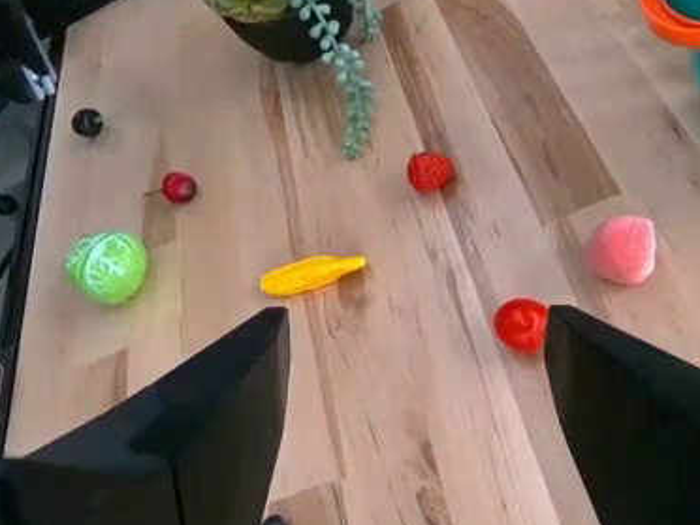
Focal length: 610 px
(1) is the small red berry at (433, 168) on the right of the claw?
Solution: Yes.
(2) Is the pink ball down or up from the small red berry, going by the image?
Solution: Down.
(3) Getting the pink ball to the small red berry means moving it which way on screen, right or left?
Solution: Left.
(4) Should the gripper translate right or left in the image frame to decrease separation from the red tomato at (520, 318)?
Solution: Right.
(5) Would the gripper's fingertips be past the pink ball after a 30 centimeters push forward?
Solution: Yes.
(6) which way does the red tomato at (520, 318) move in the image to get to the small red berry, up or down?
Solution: Up.
